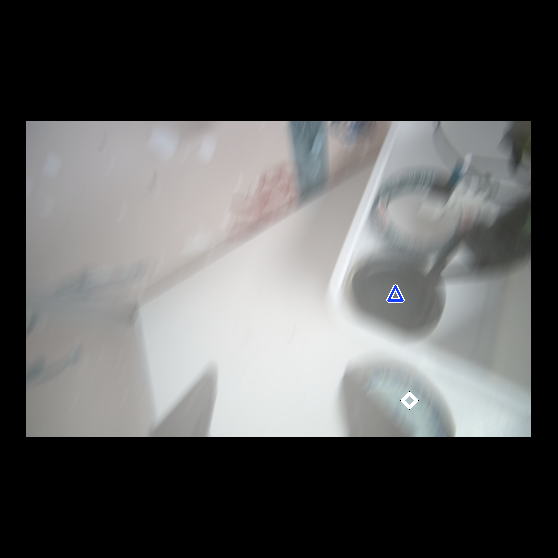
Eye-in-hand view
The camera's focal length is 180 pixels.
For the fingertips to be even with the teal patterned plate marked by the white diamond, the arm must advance 11.2cm.
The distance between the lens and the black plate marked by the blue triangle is 33.9cm.
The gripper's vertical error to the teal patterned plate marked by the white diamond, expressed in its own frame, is 21.8cm down.
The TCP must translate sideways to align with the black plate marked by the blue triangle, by 22.9cm to the right.
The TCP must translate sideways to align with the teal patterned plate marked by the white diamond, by 22.1cm to the right.
